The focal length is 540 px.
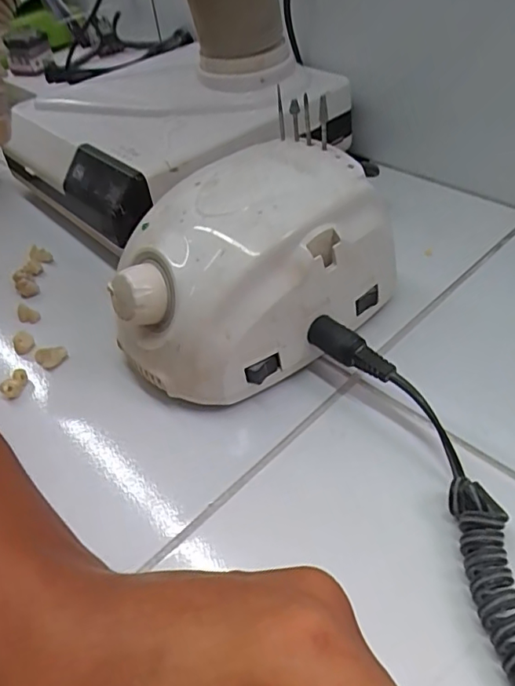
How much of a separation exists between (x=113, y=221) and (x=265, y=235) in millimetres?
133

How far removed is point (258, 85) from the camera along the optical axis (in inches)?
14.16

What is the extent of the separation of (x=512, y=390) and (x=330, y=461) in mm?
98

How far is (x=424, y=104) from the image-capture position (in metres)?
0.470

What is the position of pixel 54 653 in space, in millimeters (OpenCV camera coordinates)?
(-51, 78, 135)

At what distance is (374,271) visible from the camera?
0.281 metres

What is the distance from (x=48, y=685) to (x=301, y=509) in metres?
0.123

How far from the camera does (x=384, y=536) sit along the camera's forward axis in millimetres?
218

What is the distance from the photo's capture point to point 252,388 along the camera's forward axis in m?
0.265

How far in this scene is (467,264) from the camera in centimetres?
33.2

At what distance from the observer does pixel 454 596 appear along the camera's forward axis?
0.197m

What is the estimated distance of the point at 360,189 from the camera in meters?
0.265

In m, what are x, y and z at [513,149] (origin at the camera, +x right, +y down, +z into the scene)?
(0.247, -0.187, 0.518)

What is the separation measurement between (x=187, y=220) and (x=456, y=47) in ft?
1.096

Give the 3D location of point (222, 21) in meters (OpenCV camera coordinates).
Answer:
(-0.022, -0.201, 0.334)

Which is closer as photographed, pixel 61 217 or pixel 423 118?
pixel 61 217

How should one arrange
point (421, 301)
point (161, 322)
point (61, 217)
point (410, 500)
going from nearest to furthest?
point (410, 500), point (161, 322), point (421, 301), point (61, 217)

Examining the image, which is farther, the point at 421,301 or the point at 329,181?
the point at 421,301

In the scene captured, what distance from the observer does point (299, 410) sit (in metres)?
0.266

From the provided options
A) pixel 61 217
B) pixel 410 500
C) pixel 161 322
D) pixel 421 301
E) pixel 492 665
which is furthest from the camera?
pixel 61 217

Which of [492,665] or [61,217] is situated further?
[61,217]

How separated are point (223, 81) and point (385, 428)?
0.259m

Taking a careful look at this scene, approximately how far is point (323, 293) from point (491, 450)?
0.104 m
